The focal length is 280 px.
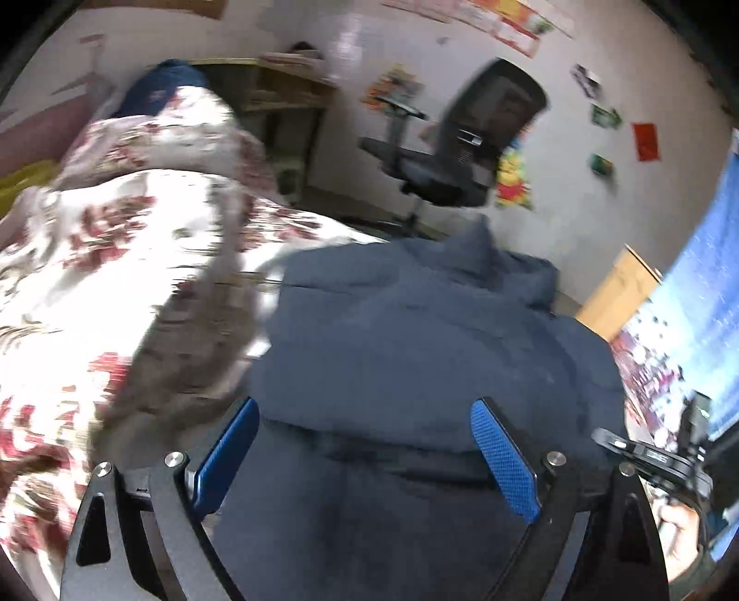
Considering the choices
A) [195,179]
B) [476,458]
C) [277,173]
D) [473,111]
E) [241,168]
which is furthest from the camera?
[277,173]

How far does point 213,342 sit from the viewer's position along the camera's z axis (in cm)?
21.2

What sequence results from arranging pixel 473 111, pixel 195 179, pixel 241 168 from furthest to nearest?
pixel 473 111 > pixel 241 168 > pixel 195 179

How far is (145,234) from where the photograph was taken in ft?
0.730

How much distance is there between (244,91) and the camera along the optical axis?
49.4 cm

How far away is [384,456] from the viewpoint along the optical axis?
0.182 metres

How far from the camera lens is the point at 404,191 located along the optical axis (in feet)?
3.787

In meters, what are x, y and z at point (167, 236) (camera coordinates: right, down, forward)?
(-0.193, -0.083, 0.218)

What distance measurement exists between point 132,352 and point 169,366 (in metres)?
0.036

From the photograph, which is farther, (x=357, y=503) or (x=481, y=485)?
(x=481, y=485)

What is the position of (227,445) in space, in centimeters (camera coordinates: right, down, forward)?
(-4.4, 3.9, 7.6)

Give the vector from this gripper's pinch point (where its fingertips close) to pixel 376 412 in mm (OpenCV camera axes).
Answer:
(7, 27, 56)

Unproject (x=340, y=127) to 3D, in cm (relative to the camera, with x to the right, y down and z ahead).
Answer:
(-15.6, -119.7, 145.6)

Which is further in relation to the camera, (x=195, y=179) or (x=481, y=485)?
(x=195, y=179)

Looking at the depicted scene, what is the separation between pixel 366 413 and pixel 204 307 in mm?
151

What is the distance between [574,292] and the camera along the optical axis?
201.6 centimetres

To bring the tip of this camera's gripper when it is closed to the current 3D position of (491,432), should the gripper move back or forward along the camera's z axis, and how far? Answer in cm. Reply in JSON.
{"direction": "back", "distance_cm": 4.0}

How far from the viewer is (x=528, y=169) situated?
146.8cm

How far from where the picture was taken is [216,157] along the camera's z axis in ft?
1.176

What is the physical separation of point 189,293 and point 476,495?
270 millimetres

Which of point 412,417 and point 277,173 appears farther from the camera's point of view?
point 277,173

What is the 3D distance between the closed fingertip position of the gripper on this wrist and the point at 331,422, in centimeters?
6.0

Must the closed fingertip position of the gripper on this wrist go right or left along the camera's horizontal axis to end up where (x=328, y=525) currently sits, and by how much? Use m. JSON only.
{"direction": "left", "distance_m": 0.021}

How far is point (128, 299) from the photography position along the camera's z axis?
14.5 centimetres

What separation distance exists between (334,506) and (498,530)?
13.4 centimetres

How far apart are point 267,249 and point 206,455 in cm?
33.4

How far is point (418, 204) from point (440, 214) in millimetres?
729
